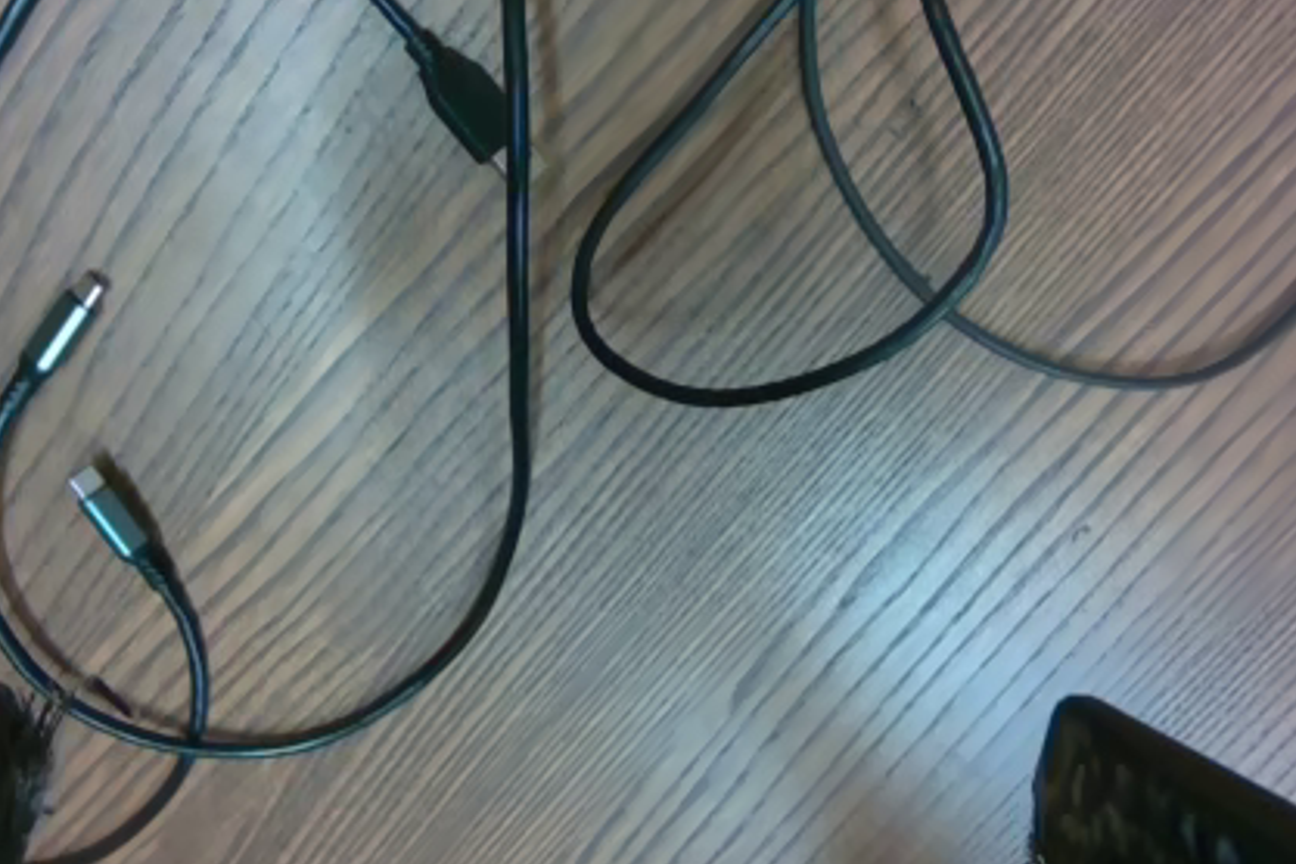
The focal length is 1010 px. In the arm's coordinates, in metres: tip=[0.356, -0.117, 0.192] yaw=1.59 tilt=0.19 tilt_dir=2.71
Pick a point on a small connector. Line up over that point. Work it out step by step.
Small connector: at (69, 315)
Where the gripper would land: (499, 317)
Error right in the picture ≈ -0.117 m
Error up in the picture ≈ 0.002 m
Picture right, in the arm's axes = (cos(yaw), sin(yaw)) = (cos(1.59), sin(1.59)) = (-0.019, 1.000)
Picture up, in the arm's axes = (-sin(yaw), cos(yaw)) = (-1.000, -0.019)
Move = error right × picture right + error up × picture up = -0.117 × (-0.019, 1.000) + 0.002 × (-1.000, -0.019) = (0.000, -0.117) m
New position = tip + move = (0.356, -0.117) + (0.000, -0.117) = (0.356, -0.234) m
Length of the move = √(0.000² + (-0.117)²) = 0.117 m
Lined up before the move (within 0.02 m)? 0.117 ≥ 0.02, so no
